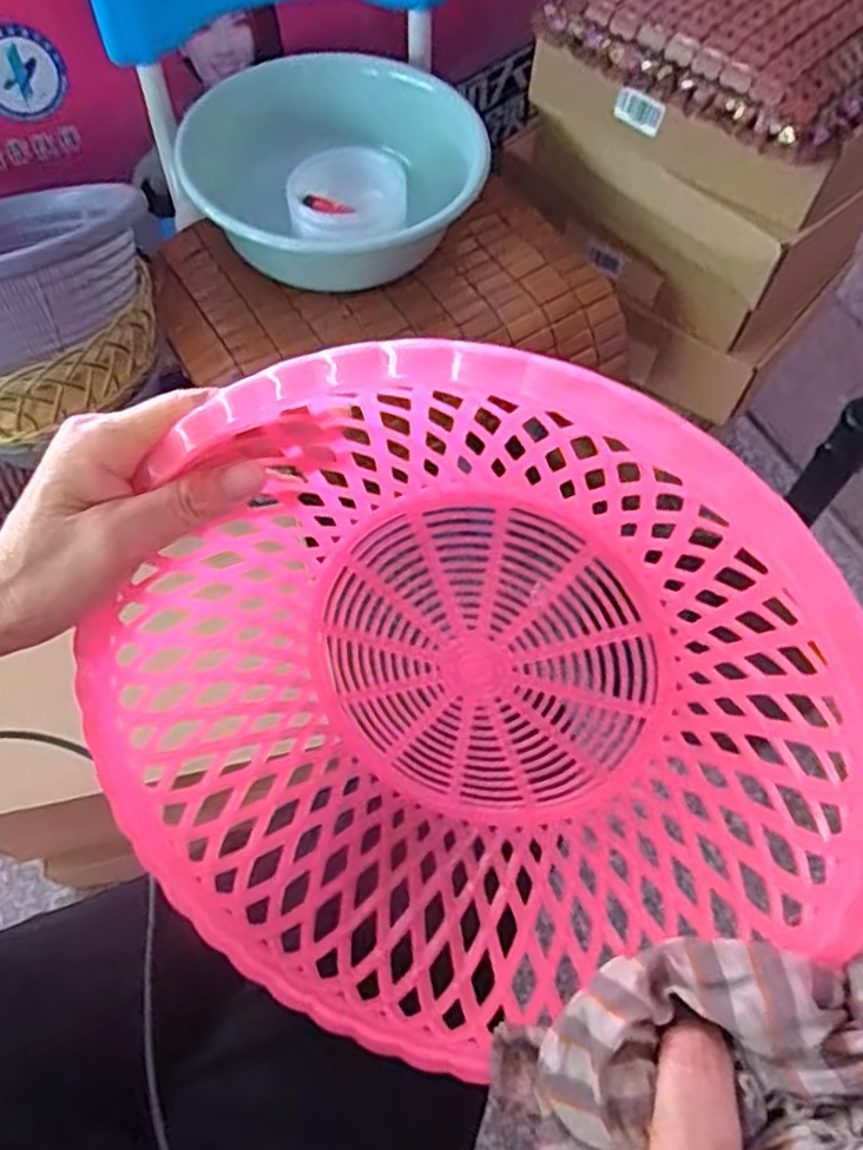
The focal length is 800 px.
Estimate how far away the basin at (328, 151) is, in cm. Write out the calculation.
Edges: (175, 173), (490, 173)
True span ≈ 30.5 cm
Span in pixels = 490 - 175 = 315 px
Distance from the camera = focal length * true span / span in pixels = 800 * 30.5 / 315 = 77.5 cm
